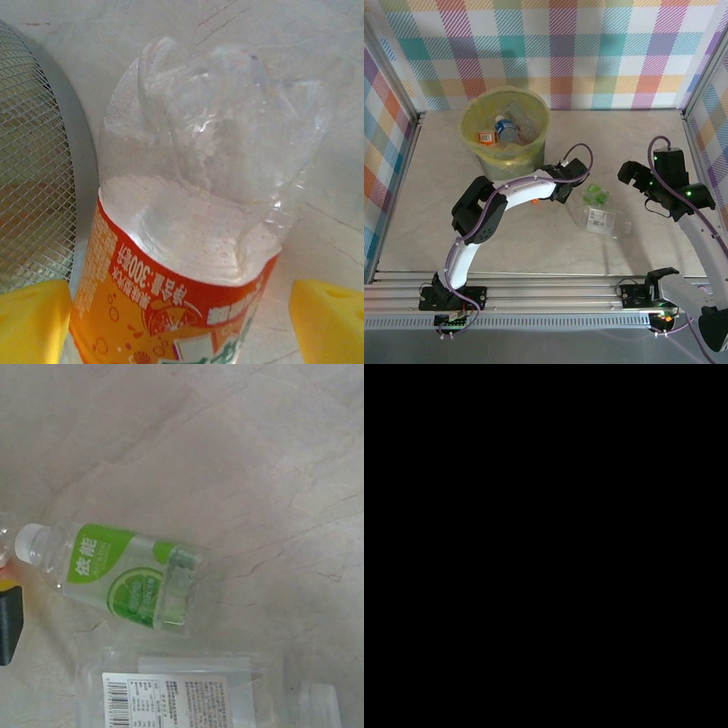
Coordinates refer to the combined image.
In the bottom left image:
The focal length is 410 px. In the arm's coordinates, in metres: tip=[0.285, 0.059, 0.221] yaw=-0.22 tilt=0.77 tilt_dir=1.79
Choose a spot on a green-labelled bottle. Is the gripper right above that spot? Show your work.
Green-labelled bottle: pixel (117, 576)
Spot straight below the gripper: (284, 603)
Gap right in the image ≈ -0.098 m
Gap up in the image ≈ 0.019 m
Image right, in the arm's axes = (cos(yaw), sin(yaw)) = (cos(-0.22), sin(-0.22)) = (0.976, -0.218)
Image up, in the arm's axes = (-sin(yaw), cos(yaw)) = (0.218, 0.976)
Move = gap right × image right + gap up × image up = -0.098 × (0.976, -0.218) + 0.019 × (0.218, 0.976) = (-0.092, 0.040) m
Goal = tip + move = (0.285, 0.059) + (-0.092, 0.040) = (0.193, 0.099) m
Length of the move = √((-0.092)² + 0.040²) = 0.100 m
Lined up (within 0.02 m)? 0.100 ≥ 0.02, so no
